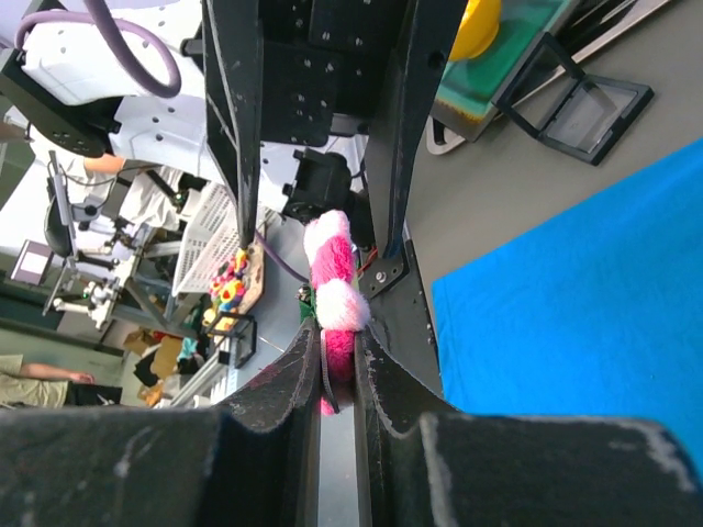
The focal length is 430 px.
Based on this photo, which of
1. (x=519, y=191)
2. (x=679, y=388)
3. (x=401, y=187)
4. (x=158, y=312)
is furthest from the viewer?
(x=158, y=312)

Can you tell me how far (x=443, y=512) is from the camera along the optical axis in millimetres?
33

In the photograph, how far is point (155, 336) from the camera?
12.360 ft

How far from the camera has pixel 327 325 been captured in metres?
0.12

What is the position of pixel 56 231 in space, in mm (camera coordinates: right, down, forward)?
(-483, -59, 697)

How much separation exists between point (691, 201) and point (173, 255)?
3.19m

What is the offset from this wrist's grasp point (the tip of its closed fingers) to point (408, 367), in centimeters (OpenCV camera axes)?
(6.3, 8.5, 30.4)

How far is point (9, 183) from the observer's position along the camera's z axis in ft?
10.33

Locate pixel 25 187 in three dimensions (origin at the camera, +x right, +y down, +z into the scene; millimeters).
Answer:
(-2342, -576, 3059)

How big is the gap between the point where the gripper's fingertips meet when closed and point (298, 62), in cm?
11.4

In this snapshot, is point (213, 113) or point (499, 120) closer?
point (213, 113)

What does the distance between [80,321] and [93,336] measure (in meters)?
0.21

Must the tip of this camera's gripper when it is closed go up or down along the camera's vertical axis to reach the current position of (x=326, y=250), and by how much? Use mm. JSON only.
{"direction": "up", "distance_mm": 25}

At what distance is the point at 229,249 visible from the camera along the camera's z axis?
1.02 m

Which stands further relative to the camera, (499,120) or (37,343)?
(37,343)

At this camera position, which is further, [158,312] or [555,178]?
[158,312]

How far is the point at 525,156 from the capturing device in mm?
423

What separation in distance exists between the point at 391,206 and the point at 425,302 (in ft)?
1.01

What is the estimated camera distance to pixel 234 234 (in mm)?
1002

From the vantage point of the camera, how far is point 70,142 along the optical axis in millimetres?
441

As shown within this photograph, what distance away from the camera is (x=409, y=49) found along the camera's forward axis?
168 millimetres

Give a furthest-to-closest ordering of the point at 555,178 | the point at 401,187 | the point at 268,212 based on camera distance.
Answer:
the point at 268,212, the point at 555,178, the point at 401,187

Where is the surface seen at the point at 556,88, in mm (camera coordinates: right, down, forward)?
(199, -174, 415)

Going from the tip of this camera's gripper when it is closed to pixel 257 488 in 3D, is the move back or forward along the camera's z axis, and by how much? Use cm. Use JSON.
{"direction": "back", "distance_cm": 9.8}

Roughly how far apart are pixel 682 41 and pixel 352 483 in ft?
1.65

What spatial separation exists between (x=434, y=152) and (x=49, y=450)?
548 millimetres

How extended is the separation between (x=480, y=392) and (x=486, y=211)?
0.599ft
